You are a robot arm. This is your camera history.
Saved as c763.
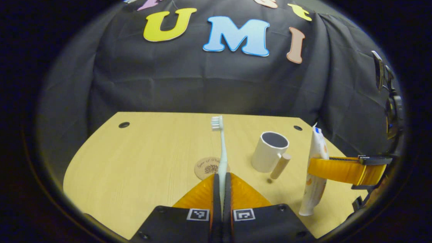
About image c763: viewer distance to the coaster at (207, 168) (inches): 13.7
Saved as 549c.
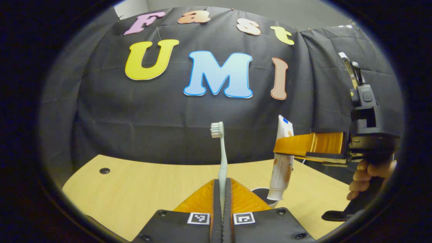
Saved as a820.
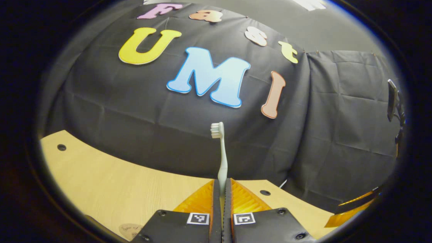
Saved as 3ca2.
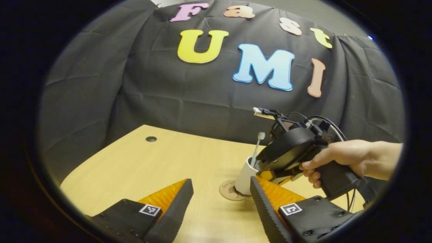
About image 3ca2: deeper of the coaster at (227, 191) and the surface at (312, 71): surface at (312, 71)
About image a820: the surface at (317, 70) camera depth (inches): 30.7
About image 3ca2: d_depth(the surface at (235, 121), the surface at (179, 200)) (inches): 29.5
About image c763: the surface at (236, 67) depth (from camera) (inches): 27.1
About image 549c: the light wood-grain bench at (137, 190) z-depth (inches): 12.9
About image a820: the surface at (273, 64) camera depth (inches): 29.8
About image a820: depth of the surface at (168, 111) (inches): 22.9
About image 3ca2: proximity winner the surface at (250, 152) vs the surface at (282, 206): surface at (282, 206)
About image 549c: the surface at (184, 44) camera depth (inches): 25.2
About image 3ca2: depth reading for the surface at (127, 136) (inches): 22.4
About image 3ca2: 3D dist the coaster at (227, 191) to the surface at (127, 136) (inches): 23.9
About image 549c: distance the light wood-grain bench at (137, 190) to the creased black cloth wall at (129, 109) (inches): 20.5
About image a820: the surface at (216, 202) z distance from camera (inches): 2.9
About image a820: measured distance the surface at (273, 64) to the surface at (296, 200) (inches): 40.1
